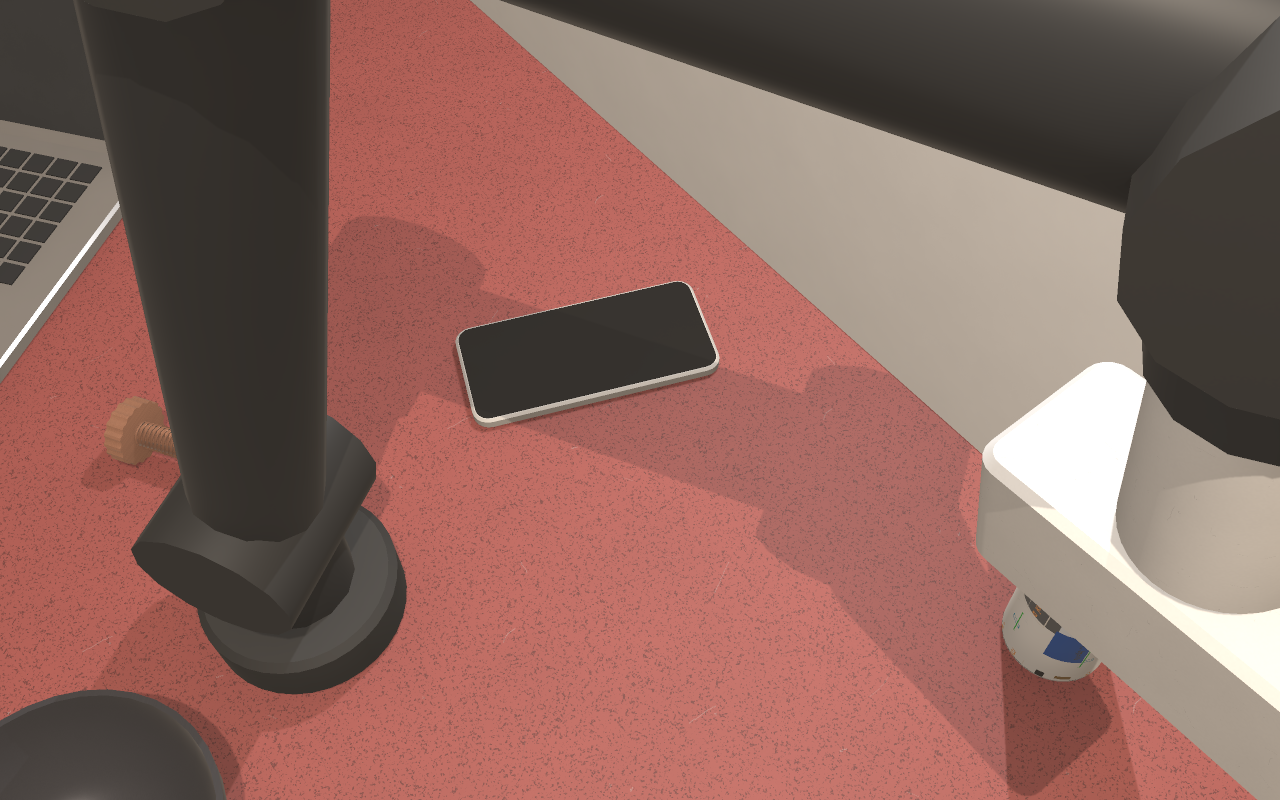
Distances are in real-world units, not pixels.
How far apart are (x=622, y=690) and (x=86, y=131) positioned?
552 mm

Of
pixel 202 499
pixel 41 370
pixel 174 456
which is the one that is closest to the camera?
pixel 202 499

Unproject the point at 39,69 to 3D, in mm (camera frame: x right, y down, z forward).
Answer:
(-414, -228, 823)

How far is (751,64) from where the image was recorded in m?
0.221

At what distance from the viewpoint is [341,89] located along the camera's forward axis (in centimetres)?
89.1

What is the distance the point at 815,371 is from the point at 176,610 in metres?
0.391

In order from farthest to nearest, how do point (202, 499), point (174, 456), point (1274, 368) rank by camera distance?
point (174, 456) > point (202, 499) > point (1274, 368)

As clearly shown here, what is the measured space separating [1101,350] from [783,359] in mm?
226

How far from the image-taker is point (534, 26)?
123.7cm

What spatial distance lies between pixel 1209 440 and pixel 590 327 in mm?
510

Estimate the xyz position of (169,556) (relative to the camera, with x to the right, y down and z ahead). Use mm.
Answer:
(-207, 69, 525)

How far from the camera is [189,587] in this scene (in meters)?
0.551

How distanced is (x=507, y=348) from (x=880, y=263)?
0.356m

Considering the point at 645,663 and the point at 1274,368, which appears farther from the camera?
the point at 645,663

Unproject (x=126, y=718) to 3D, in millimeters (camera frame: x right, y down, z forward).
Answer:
(-245, 152, 571)

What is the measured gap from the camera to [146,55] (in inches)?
10.93

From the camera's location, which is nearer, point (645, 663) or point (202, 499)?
point (202, 499)

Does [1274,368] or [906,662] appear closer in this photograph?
[1274,368]

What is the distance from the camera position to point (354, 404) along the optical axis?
72.4 cm

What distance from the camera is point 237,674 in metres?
0.620

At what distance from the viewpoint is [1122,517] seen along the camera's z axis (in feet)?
1.062

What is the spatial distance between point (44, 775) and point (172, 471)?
18.7 cm

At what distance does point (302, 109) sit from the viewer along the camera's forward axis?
311 mm
